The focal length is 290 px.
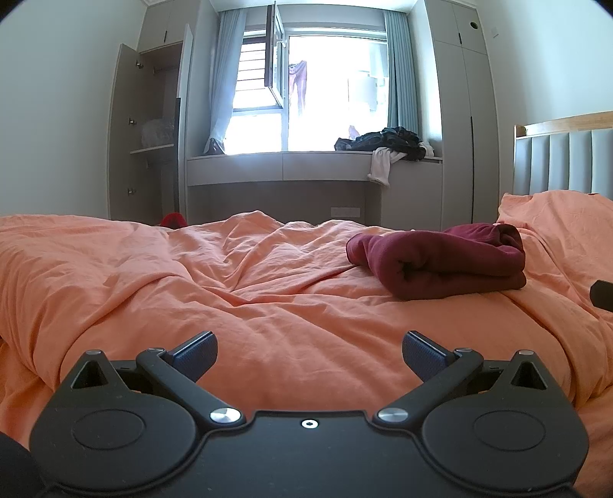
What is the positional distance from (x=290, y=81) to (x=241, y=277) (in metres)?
2.789

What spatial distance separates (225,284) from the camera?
488 millimetres

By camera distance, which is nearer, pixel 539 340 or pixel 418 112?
pixel 539 340

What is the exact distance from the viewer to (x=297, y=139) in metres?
2.552

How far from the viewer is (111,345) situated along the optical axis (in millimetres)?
190

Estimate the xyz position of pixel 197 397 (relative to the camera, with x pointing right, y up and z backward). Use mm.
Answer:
(-31, -36, -68)

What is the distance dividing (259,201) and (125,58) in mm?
1736

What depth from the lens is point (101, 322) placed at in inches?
8.57

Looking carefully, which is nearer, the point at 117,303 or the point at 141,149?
the point at 117,303

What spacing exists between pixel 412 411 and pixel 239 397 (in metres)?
0.136

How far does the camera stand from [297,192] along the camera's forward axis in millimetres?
2367

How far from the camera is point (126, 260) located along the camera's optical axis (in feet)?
1.447

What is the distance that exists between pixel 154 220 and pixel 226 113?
111.8cm

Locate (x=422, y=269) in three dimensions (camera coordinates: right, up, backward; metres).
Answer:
(0.118, -0.004, -0.289)

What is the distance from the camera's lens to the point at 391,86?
6.946ft

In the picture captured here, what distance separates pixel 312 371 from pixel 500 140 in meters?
2.431

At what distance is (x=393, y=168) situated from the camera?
183.7 cm

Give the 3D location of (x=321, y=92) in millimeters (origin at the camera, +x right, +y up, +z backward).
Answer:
(106, 1771, -2549)

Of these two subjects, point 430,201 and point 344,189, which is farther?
point 344,189

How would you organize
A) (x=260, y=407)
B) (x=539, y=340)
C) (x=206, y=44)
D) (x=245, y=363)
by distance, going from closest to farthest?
(x=260, y=407) < (x=245, y=363) < (x=539, y=340) < (x=206, y=44)

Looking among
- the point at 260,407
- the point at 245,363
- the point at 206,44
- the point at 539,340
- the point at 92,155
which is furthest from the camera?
the point at 206,44

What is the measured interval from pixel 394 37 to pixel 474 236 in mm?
2670

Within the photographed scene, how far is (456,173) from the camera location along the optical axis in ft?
6.080
